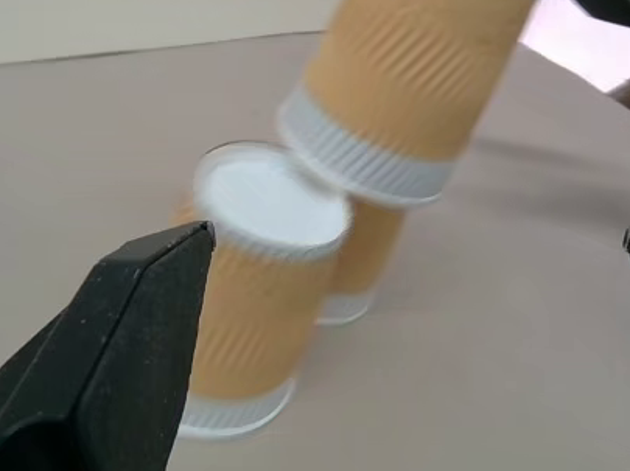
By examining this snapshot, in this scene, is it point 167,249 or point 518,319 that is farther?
point 518,319

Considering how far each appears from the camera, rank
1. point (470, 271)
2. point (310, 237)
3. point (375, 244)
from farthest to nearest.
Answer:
point (470, 271) → point (375, 244) → point (310, 237)

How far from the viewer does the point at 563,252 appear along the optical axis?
382 mm

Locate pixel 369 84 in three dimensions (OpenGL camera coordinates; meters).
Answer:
(0.018, 0.049, -0.196)

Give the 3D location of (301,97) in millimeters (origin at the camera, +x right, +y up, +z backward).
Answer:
(-5, 48, -213)

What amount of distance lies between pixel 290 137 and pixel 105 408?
0.158 meters

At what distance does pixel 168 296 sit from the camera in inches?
3.38

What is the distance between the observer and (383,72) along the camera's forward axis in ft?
0.632

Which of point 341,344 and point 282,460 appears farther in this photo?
point 341,344

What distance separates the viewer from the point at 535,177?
0.452m

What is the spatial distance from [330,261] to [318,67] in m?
0.066

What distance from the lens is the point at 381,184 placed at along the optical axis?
0.689 feet

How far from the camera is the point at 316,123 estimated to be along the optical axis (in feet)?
0.682

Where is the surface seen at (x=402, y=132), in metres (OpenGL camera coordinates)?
(0.029, 0.034, -0.201)

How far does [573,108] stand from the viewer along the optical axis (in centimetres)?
61.1

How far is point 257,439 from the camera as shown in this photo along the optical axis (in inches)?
8.60

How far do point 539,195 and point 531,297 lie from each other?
4.88 inches

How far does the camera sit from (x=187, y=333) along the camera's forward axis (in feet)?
0.306

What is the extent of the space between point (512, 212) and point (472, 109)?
0.691ft

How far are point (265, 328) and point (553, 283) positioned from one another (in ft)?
0.695

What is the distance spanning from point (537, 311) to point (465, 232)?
0.206 feet

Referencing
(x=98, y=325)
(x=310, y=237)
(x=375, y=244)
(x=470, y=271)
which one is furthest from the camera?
(x=470, y=271)
